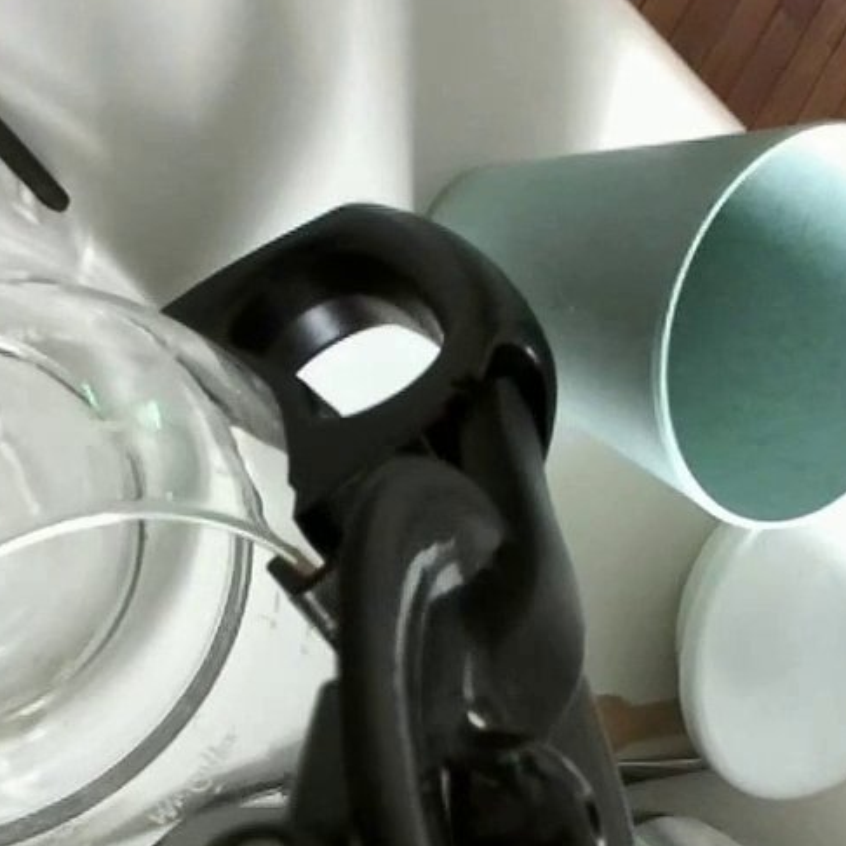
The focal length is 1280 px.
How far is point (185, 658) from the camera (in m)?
0.355
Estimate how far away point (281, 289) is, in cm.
28.3
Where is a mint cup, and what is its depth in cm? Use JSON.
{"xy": [730, 260], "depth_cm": 33.6}
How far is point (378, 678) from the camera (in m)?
0.150
